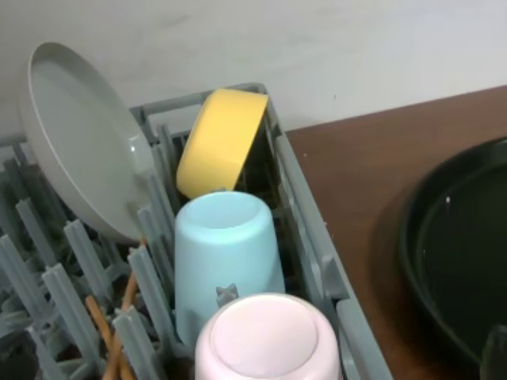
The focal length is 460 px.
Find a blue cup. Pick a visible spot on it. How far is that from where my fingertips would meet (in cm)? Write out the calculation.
Where the fingertips would meet: at (258, 353), depth ≈ 9.5 cm
Blue cup: at (226, 246), depth ≈ 24.7 cm
Ahead = object depth - fingertip depth = 24.7 - 9.5 = 15.2 cm
Right of the fingertips ≈ -1.9 cm
Down from the fingertips ≈ -0.4 cm
Distance = √(ahead² + right² + down²) = √(15.2² + (-1.9)² + (-0.4)²) = 15.3 cm
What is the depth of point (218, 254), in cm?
24.8
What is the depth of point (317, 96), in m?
0.60
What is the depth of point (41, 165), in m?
0.29
